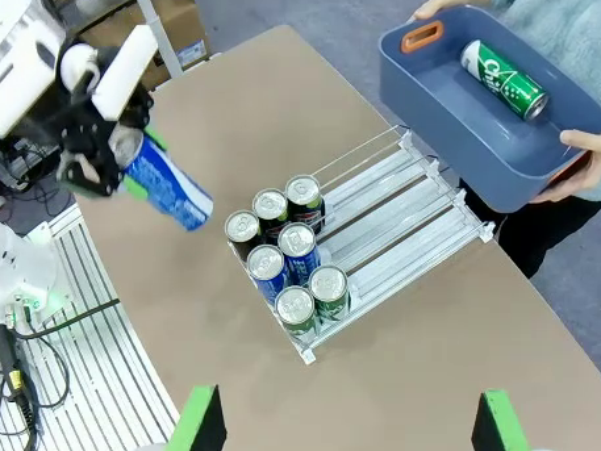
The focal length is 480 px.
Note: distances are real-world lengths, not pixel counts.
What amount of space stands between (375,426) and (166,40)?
5.950 ft

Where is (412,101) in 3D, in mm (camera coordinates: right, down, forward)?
(148, -169, 615)

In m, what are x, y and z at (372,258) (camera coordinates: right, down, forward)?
(0.118, 0.054, 0.771)

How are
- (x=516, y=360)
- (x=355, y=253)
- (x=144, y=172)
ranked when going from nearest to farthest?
(x=144, y=172) → (x=516, y=360) → (x=355, y=253)

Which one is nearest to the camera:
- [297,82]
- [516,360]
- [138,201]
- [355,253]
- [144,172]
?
[144,172]

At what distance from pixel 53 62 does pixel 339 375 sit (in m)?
0.577

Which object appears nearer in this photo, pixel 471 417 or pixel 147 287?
pixel 471 417

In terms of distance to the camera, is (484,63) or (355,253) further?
(355,253)

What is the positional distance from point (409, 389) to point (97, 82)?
589 mm

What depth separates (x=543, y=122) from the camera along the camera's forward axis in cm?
63.3

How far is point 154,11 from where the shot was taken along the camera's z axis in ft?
5.721

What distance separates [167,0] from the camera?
1.954m

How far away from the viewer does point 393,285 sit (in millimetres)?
743

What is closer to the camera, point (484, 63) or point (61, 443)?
point (484, 63)

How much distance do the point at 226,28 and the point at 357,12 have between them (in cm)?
66.9

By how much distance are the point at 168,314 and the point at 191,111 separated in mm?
432

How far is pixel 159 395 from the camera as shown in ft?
2.760

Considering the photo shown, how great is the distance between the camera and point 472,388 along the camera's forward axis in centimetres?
66.1

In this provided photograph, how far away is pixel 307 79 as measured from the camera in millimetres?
963

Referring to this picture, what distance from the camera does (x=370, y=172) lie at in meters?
0.841

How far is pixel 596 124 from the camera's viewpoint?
55.6cm

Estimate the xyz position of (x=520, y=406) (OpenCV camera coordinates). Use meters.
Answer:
(0.338, 0.277, 0.638)

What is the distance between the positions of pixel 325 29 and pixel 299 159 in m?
1.606
